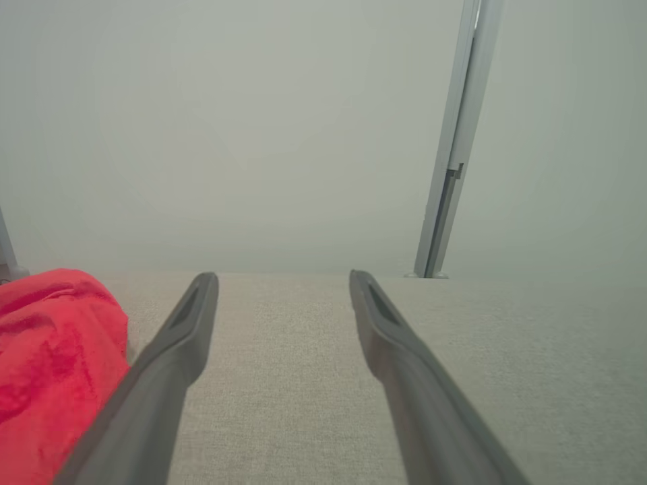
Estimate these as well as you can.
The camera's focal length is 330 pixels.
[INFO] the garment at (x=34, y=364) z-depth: 8.4 inches
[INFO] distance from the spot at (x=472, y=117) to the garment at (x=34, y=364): 31.3 inches
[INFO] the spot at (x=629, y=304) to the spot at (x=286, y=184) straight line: 23.4 inches
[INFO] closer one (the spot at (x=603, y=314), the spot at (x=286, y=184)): the spot at (x=603, y=314)
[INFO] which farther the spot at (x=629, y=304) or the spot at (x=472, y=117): the spot at (x=472, y=117)
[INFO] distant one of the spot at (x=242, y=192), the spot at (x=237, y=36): the spot at (x=242, y=192)
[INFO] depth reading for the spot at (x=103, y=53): 23.0 inches
